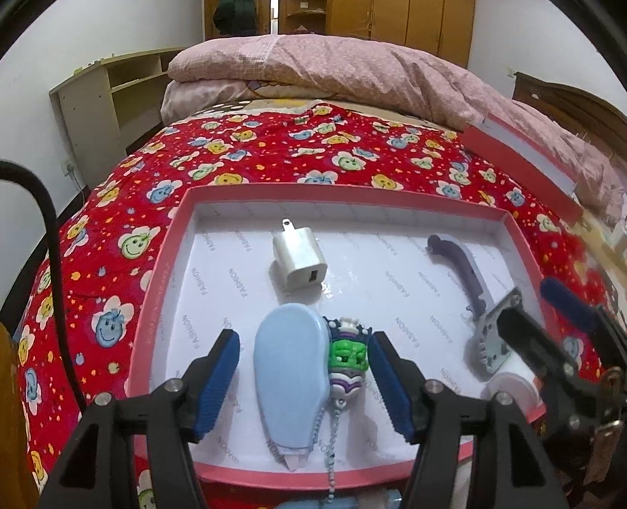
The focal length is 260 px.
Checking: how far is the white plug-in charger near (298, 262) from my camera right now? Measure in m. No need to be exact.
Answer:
0.14 m
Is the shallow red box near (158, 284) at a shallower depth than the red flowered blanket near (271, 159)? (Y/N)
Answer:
Y
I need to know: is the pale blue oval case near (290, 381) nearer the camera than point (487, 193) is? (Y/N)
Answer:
Y
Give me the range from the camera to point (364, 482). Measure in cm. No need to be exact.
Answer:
7 cm
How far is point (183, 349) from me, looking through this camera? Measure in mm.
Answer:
130 mm
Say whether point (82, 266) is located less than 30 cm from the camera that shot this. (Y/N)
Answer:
Y
